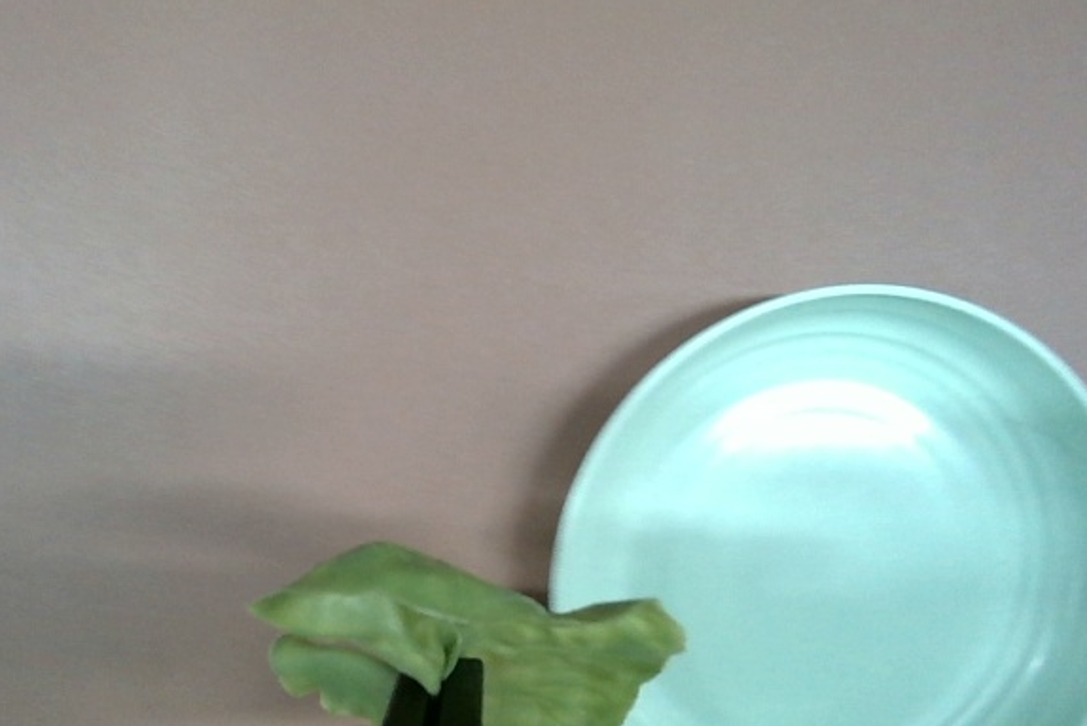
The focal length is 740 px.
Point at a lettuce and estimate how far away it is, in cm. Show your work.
Location: (381, 613)
Endpoints: (253, 611), (634, 694)
Apparent size = √((634 - 253)² + (694 - 611)²) = 390 px
Physical size ≈ 7.4 cm
Distance from the camera = focal length · physical size / apparent size = 740 · 7.4 / 390 = 14.0 cm
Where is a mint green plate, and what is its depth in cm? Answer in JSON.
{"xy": [841, 484], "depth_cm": 25.3}
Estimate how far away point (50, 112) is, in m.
0.232
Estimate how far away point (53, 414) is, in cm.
24.1
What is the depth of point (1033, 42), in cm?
24.5
